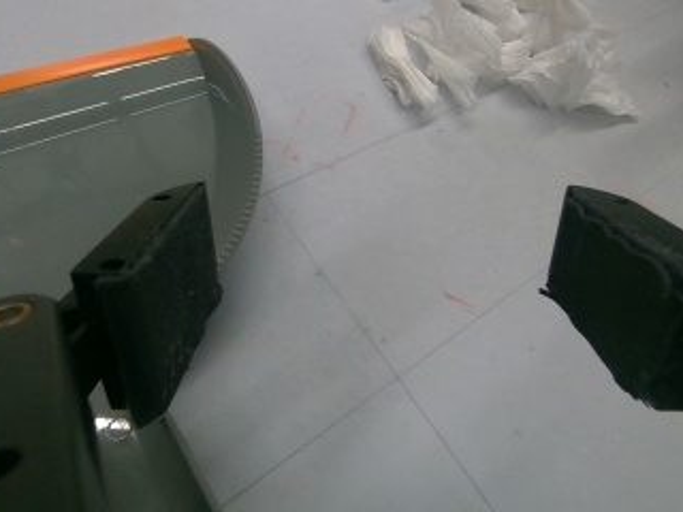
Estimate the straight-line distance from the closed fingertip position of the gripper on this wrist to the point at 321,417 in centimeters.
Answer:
7.7

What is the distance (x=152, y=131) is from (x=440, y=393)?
159 mm

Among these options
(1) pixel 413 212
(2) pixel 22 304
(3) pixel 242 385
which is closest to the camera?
(2) pixel 22 304

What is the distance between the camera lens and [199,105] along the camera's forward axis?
21.0 centimetres

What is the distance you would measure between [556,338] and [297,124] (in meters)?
0.14

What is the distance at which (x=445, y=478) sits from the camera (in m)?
0.15

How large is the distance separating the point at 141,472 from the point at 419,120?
0.613 feet

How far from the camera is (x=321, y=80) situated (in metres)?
0.23

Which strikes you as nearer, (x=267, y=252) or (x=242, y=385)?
(x=242, y=385)

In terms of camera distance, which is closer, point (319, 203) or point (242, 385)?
point (242, 385)

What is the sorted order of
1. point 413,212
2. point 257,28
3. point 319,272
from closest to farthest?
point 319,272 < point 413,212 < point 257,28

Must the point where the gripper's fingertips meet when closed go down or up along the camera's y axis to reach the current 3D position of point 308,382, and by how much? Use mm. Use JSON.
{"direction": "down", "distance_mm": 48}

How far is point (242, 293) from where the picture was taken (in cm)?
17.2

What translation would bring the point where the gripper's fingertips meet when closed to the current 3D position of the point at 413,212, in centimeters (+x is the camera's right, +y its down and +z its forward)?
(2.3, -1.4, 9.4)

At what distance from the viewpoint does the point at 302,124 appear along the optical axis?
8.47 inches

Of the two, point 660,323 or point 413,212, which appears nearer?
point 660,323

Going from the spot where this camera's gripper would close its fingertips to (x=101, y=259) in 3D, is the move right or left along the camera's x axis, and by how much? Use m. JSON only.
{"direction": "left", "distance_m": 0.046}

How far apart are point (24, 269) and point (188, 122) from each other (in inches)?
3.42

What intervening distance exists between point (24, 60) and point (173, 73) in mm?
62

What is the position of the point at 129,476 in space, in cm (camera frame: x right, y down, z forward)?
(-6.2, 6.5, 13.7)

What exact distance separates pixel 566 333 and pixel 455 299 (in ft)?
0.16

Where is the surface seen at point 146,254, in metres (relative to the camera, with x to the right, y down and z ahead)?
(-0.031, 0.000, 0.076)

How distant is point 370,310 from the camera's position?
0.578ft

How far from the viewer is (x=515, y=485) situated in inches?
6.06

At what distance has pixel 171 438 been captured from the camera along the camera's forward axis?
5.68 inches

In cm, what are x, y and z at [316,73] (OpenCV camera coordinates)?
(-1.2, -9.1, 23.2)

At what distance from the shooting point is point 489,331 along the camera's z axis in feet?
0.59
